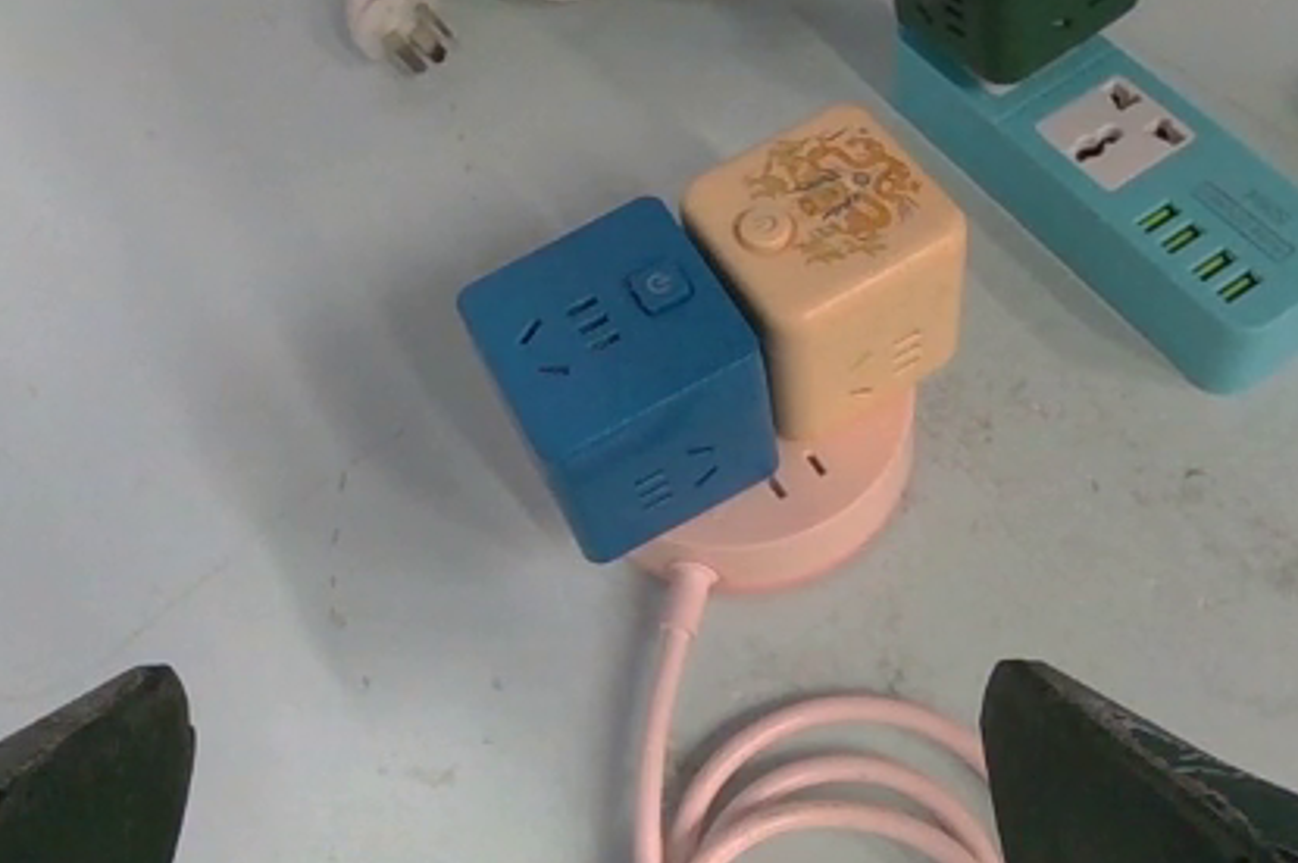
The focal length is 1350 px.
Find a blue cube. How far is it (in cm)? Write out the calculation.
Location: (611, 329)
Edge pixels: (562, 240), (704, 511)
Size in pixels = √((704 − 562)² + (511 − 240)²) = 306 px
Physical size ≈ 7.8 cm
Depth = focal length × physical size ÷ size in pixels = 1350 × 7.8 ÷ 306 = 34.4 cm
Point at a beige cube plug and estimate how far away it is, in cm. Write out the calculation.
Location: (824, 226)
Edge pixels: (775, 137), (906, 390)
Size in pixels = √((906 − 775)² + (390 − 137)²) = 285 px
Physical size ≈ 7.4 cm
Depth = focal length × physical size ÷ size in pixels = 1350 × 7.4 ÷ 285 = 35.1 cm
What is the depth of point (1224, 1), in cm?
45.2
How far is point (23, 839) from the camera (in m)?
0.10
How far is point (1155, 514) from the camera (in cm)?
37.3
